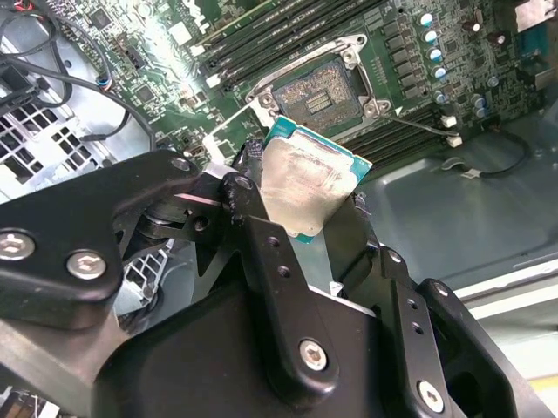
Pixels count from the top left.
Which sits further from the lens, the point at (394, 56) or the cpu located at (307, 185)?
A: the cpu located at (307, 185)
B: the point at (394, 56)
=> B
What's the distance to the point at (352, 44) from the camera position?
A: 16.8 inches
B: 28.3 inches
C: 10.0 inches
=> C
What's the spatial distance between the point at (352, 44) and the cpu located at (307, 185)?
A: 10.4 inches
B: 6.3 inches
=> B
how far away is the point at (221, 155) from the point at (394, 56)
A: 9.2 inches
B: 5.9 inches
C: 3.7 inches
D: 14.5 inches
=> B
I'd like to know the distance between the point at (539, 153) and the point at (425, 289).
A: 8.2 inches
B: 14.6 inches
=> A
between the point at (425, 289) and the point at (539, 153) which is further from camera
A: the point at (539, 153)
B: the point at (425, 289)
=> A
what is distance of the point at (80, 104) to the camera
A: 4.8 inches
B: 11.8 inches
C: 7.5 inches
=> B
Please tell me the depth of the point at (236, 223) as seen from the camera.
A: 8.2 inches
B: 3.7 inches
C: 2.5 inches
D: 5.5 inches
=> B
